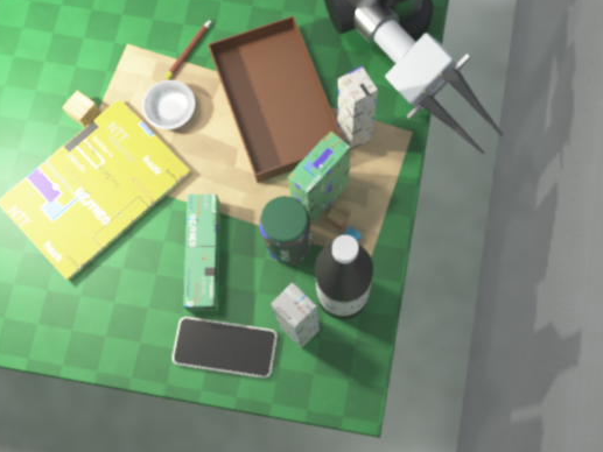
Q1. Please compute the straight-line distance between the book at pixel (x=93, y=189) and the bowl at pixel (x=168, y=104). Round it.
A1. About 0.2 m.

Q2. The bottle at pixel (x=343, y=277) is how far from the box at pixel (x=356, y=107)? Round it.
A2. About 0.3 m.

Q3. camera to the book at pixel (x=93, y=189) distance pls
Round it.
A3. About 1.3 m.

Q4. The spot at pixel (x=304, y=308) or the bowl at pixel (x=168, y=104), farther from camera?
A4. The bowl at pixel (x=168, y=104).

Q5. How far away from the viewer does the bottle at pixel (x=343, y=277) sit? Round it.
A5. About 1.1 m.

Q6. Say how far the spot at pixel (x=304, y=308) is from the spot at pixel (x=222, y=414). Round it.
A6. About 0.9 m.

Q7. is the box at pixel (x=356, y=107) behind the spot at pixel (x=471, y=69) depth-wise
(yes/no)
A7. No.

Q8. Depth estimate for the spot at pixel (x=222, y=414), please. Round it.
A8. About 1.9 m.

